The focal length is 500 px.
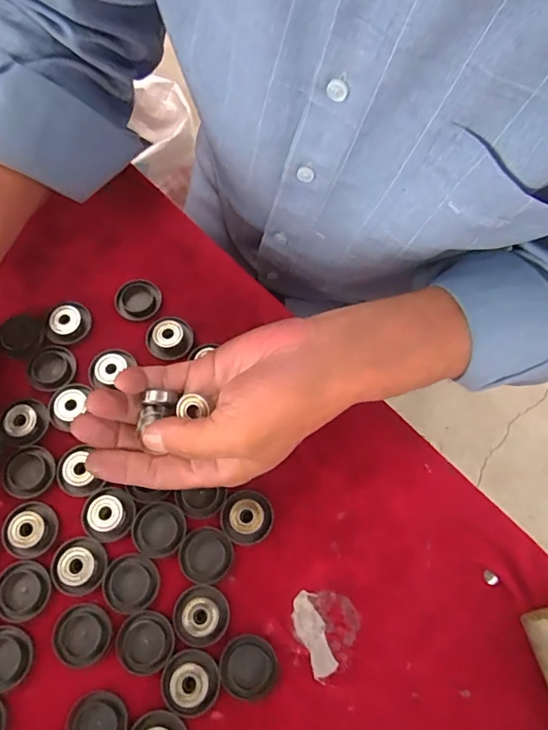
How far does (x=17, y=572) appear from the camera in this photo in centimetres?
31.0

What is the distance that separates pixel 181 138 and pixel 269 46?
0.47 m

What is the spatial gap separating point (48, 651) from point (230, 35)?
36.5 cm

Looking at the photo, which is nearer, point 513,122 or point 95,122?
point 513,122

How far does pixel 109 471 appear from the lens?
0.30 meters

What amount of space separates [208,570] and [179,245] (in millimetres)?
244

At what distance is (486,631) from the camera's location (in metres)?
0.31

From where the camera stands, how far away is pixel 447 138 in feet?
0.82

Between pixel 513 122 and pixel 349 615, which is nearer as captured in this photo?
pixel 513 122

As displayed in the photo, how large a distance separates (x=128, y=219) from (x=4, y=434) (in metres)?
0.19

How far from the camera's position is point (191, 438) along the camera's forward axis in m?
0.26

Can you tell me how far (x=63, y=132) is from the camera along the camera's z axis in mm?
335

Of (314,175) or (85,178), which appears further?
(85,178)

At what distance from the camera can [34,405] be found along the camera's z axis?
1.128ft

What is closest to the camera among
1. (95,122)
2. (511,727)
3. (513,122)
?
(513,122)

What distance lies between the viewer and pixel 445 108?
0.24 meters

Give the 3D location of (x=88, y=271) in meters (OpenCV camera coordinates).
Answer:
(-0.142, -0.072, 0.386)

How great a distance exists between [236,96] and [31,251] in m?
0.19

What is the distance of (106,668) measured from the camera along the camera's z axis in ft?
0.95

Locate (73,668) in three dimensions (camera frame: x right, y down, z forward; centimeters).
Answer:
(-11.6, 17.5, 29.1)

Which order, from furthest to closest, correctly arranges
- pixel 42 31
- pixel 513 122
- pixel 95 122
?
pixel 95 122 > pixel 42 31 > pixel 513 122

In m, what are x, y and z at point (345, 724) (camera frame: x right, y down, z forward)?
(0.041, 0.207, 0.290)

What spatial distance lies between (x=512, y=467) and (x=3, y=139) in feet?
3.52
